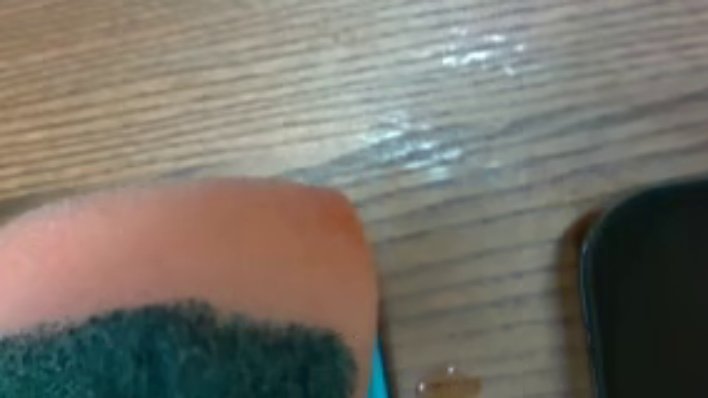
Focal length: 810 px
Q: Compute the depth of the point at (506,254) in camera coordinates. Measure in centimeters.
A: 30.6
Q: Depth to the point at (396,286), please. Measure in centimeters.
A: 30.8
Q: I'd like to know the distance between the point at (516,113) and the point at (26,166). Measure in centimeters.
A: 18.8
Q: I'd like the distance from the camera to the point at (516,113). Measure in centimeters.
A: 30.6
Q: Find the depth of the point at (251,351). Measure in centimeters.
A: 8.0
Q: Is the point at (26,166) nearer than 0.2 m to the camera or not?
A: No.
